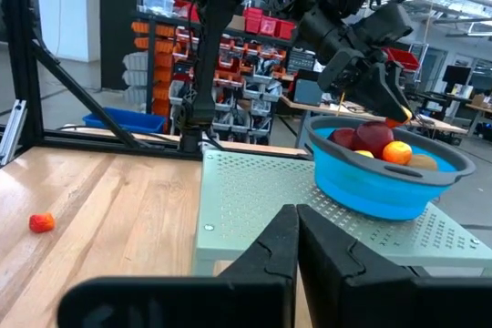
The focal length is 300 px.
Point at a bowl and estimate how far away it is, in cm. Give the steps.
Location: (386, 189)
Opposite edges: (313, 155), (449, 186)
Size in the image = √((449 − 313)² + (186 − 155)²) = 139 px
Real size ≈ 14.2 cm
Distance = focal length × real size ÷ size in the image = 300 × 14.2 ÷ 139 = 30.6 cm
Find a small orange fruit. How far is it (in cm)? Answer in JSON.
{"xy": [396, 154], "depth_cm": 33.7}
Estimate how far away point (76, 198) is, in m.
0.532
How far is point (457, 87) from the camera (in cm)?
465.0
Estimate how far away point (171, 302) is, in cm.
3.5
